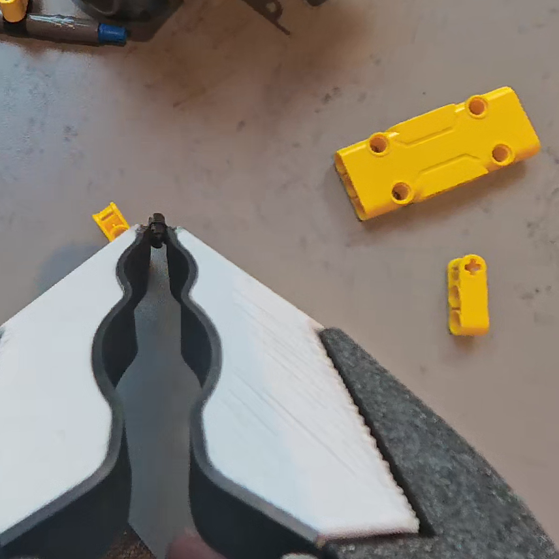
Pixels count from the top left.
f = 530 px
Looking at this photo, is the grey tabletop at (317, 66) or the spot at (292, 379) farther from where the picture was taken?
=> the grey tabletop at (317, 66)
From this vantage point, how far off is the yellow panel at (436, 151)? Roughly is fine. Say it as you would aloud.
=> eighteen centimetres
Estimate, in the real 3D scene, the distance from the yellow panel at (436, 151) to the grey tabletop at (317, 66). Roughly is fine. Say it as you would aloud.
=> five centimetres
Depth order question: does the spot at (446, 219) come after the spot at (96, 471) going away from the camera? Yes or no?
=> yes
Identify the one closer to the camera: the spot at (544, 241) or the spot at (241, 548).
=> the spot at (241, 548)
